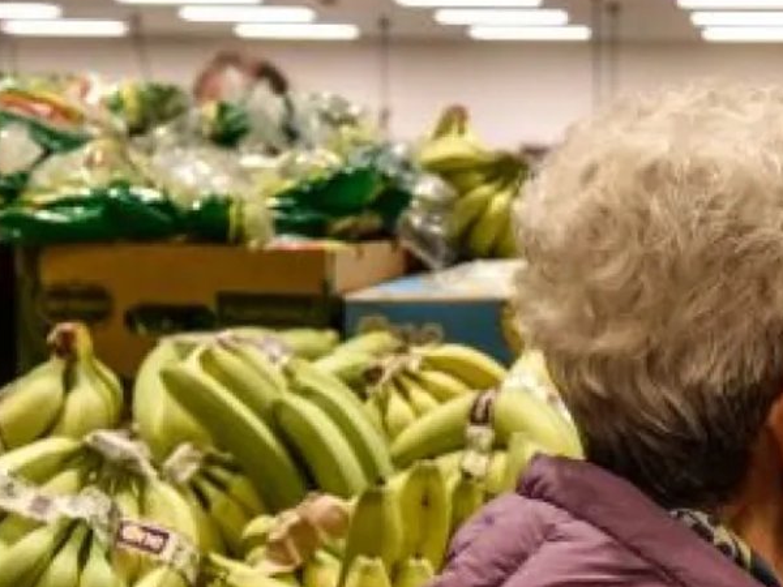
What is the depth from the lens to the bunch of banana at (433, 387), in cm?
290.6
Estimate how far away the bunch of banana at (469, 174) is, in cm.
487.5
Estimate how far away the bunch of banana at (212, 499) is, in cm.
264.5
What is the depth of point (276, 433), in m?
2.670
